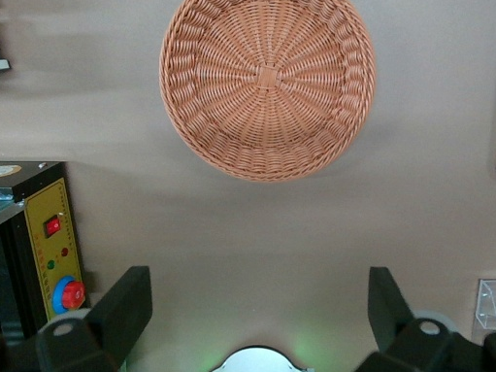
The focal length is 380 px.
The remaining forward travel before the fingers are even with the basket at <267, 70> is 40.8 cm.
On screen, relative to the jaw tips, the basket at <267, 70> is higher.
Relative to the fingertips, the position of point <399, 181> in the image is higher.
